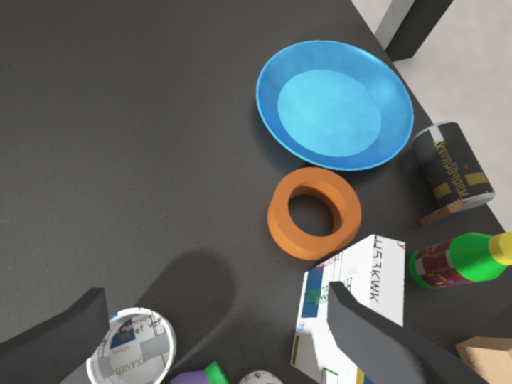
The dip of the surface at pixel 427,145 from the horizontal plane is 69 deg.
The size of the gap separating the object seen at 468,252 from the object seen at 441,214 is 0.035 metres.
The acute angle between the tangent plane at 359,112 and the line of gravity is 90 deg.
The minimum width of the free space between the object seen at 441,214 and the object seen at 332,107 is 0.094 metres.
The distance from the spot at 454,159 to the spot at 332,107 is 0.195 metres.
